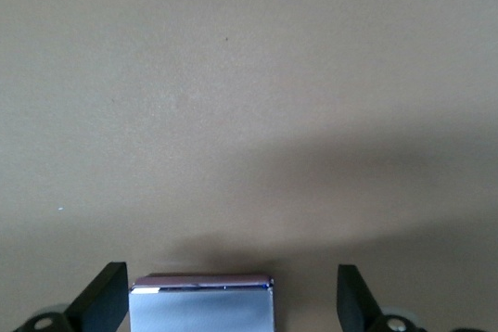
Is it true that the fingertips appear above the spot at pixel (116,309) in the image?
yes
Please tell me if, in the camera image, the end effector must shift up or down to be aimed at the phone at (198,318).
down
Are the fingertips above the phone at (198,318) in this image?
yes
